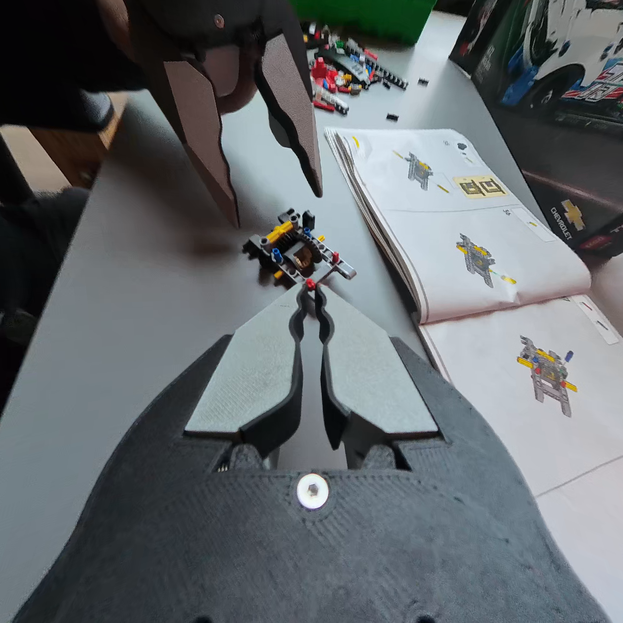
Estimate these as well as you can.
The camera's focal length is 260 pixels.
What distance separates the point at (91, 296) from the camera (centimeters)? roughly 18.6 centimeters
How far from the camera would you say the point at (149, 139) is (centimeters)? roughly 26.7 centimeters
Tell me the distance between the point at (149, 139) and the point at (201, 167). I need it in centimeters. roughly 14.7 centimeters
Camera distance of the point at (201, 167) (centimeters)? roughly 17.9 centimeters
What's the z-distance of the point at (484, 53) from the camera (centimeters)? roughly 42.4 centimeters
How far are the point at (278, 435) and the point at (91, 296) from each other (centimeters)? roughly 19.2 centimeters
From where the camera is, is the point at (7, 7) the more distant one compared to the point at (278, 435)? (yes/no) yes
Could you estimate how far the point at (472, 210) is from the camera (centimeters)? roughly 28.7 centimeters
